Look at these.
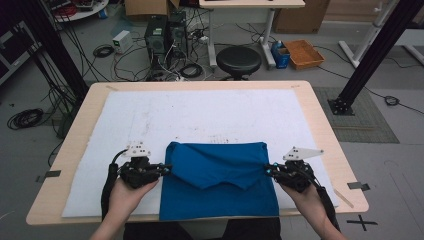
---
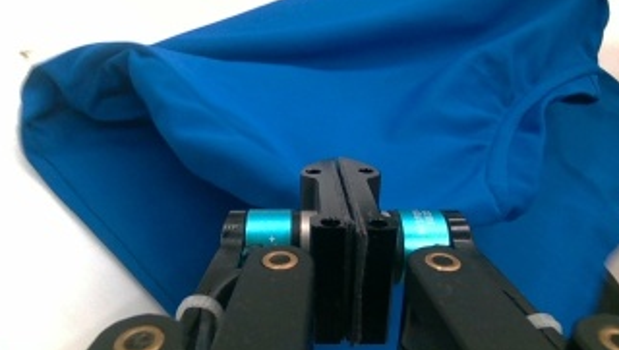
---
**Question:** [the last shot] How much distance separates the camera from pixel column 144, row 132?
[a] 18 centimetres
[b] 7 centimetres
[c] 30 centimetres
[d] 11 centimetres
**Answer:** a

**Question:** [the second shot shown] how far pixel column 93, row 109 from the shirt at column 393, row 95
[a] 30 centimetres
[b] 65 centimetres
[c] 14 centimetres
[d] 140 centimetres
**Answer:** c

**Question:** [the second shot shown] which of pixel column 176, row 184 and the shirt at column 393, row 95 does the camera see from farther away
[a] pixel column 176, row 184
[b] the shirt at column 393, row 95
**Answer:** b

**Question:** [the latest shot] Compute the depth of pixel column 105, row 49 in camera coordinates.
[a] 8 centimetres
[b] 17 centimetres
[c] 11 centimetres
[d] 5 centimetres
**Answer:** b

